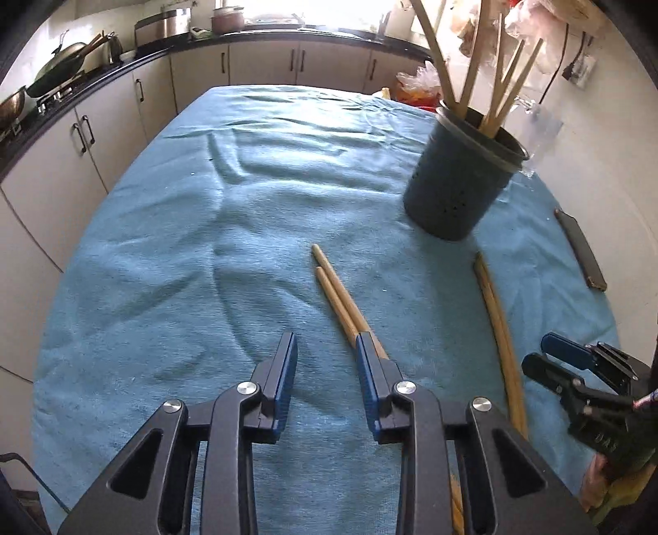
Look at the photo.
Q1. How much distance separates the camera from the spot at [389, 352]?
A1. 14.4cm

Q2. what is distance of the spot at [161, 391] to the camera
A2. 10.7cm

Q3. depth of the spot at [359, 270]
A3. 17.2cm

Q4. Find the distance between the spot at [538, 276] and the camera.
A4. 20.5cm

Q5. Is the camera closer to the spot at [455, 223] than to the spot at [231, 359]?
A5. No

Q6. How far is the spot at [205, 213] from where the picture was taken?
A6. 17.8cm

